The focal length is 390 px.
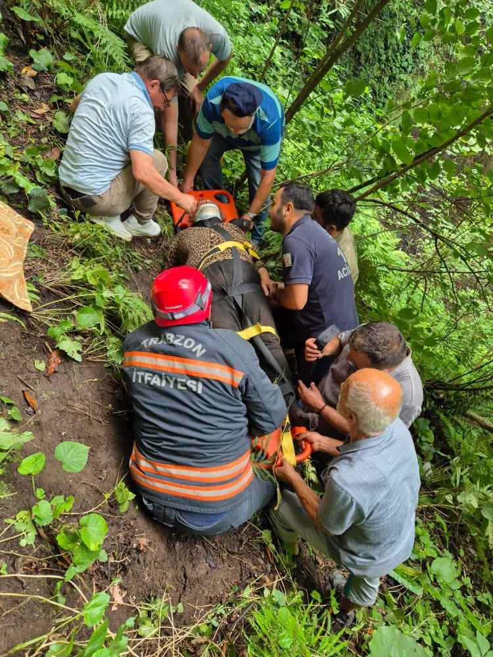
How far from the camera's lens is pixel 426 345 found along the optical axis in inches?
149

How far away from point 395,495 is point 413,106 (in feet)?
10.7

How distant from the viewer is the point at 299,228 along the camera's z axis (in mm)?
3617

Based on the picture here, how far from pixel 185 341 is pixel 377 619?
2729mm

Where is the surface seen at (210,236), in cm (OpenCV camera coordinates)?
(-32, -82, 349)

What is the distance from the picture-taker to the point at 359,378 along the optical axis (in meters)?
2.42

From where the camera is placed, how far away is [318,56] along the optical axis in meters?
4.72

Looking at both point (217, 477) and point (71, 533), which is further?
point (217, 477)

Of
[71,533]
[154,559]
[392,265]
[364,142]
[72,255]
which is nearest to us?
[71,533]

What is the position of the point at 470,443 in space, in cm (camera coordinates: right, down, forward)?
(257, 132, 449)

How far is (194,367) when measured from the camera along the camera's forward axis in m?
2.29

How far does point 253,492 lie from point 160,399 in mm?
1042

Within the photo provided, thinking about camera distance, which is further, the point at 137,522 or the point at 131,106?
the point at 131,106

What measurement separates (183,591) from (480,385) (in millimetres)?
4272

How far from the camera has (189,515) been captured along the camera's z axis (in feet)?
8.02

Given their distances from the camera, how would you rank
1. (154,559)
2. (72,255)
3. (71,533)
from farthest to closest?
(72,255)
(154,559)
(71,533)

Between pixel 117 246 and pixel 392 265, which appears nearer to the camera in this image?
pixel 117 246

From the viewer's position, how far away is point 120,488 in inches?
93.7

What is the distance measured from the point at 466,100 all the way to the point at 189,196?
240 centimetres

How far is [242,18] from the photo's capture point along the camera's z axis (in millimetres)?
6656

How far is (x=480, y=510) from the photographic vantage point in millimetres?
3775

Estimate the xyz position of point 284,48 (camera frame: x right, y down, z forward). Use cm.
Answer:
(80, -588, 825)

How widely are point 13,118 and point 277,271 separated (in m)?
3.06
